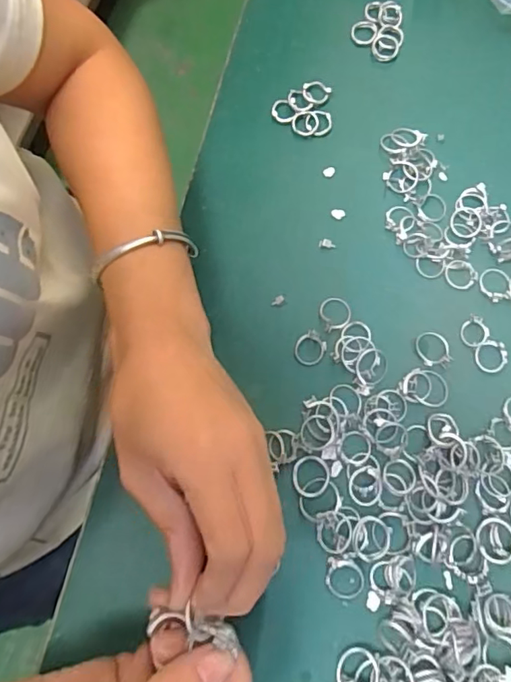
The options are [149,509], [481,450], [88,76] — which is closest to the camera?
[149,509]

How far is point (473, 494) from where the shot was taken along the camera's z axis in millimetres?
322

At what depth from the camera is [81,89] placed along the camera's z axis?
28.7 cm

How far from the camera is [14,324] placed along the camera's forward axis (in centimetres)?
24.1

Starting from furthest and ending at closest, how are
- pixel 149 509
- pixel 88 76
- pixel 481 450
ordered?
pixel 481 450 > pixel 88 76 > pixel 149 509

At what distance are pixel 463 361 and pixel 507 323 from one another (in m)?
0.040

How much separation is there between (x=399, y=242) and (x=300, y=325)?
90mm

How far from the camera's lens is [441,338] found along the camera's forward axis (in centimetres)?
33.7

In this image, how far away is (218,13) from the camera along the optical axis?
1.166 meters

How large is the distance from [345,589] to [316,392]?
10.4cm

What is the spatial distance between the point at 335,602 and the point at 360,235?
0.216 meters

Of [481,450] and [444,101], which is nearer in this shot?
[481,450]

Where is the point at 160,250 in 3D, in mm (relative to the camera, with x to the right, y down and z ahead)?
(-51, -53, 289)

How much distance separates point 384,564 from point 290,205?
22.7 cm

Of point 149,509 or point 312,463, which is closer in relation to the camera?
point 149,509

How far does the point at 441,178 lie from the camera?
1.154 ft

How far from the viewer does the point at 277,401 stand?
345 mm

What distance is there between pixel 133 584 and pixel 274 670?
9.0 centimetres

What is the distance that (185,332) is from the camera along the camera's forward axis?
10.81 inches

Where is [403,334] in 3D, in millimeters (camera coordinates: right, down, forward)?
(100, -8, 344)

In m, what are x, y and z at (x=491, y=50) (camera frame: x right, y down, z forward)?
(0.195, -0.237, 0.359)

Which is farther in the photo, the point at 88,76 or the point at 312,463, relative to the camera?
the point at 312,463

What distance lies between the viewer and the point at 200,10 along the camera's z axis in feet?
3.842
